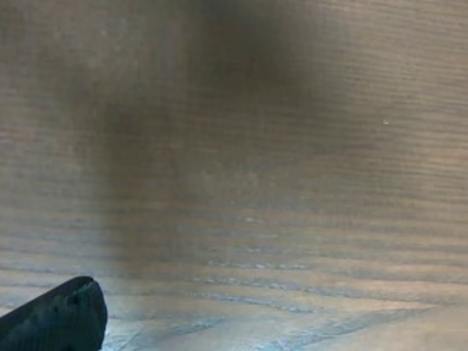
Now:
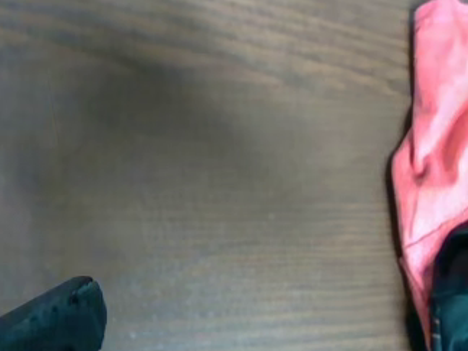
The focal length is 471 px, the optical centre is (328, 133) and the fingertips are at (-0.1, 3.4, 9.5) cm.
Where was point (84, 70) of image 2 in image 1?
out of view
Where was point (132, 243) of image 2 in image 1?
[248, 134]
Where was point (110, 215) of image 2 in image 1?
[229, 107]
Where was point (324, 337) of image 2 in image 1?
[432, 247]
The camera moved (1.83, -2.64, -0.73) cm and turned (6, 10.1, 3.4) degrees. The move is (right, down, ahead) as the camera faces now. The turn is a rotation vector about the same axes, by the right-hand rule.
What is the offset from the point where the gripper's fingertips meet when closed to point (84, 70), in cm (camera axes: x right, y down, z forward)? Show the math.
Same point in image 1: out of view, so can't triangulate
Depth: about 25.0 cm
Right of the camera = (x - centre x) * depth / focal length = (84 - 328) * 25.0 / 471 = -13.0 cm
Down from the camera = (y - centre y) * depth / focal length = (70 - 133) * 25.0 / 471 = -3.3 cm
From the fingertips = (right, down, depth) - fingertips = (-13.0, -3.3, 25.0) - (-0.1, 3.4, 9.5) = (-12.9, -6.7, 15.5) cm
Between the fingers? no
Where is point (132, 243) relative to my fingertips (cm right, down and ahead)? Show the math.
Same point in image 1: (248, 134)
Lens distortion: small
Without the rotation = (248, 134) rotated by (-6, -10.1, -3.4) degrees = (160, 192)
Parallax in y = 192 - 243 = -51 px
Pixels from centre = 192 - 133 = 59 px
Depth = (focal length * move down - pixels from centre * move ahead) / parallax = (471 * (-2.64) - 59 * (-0.73)) / (-51) = (-1243.44 - (-43.07)) / (-51) = -1200.37 / (-51) = 23.5 cm
Right of the camera = (x - centre x) * depth / focal length = (132 - 328) * 23.5 / 471 = -9.8 cm
Down from the camera = (y - centre y) * depth / focal length = (243 - 133) * 23.5 / 471 = 5.5 cm
From the fingertips = (right, down, depth) - fingertips = (-9.8, 5.5, 23.5) - (-0.1, 3.4, 9.5) = (-9.7, 2.1, 14.0) cm
Between the fingers? no
